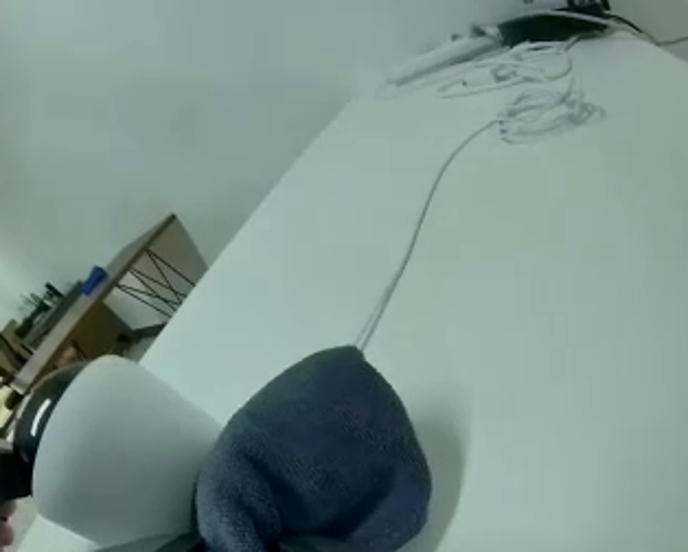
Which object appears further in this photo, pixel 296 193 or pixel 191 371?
pixel 296 193

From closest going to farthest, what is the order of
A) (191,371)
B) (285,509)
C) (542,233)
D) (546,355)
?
(285,509)
(546,355)
(542,233)
(191,371)

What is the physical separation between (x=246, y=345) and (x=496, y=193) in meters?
0.218

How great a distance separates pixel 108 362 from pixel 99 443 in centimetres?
3.1

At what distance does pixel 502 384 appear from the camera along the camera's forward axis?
0.448 feet

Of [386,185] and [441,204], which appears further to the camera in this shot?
[386,185]

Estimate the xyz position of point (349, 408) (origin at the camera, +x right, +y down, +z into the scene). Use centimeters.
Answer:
(0.3, 4.6, 11.3)

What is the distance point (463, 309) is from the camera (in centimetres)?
18.0

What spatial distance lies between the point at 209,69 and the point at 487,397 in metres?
1.106

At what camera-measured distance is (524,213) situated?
219 mm

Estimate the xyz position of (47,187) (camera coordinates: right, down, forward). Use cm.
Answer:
(-148.5, -58.4, 133.8)

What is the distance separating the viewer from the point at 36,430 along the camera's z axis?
67mm

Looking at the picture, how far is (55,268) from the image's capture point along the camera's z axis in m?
1.872

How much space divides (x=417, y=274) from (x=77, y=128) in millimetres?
1532

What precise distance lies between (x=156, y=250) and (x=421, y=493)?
5.341ft

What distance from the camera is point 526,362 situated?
140 millimetres

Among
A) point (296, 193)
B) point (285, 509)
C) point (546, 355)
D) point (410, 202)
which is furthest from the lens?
point (296, 193)

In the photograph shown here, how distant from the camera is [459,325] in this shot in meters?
0.173

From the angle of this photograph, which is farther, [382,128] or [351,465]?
[382,128]

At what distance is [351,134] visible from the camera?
1.887 ft

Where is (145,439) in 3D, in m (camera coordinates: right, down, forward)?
(-0.064, 0.052, 0.086)

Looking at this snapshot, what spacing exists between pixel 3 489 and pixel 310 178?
0.493m

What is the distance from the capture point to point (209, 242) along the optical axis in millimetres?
1400
